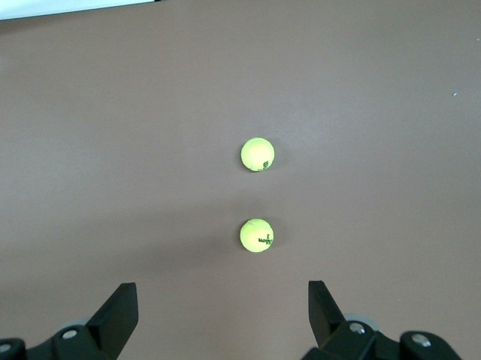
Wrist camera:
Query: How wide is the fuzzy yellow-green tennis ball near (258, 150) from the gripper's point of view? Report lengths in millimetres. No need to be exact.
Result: ~64 millimetres
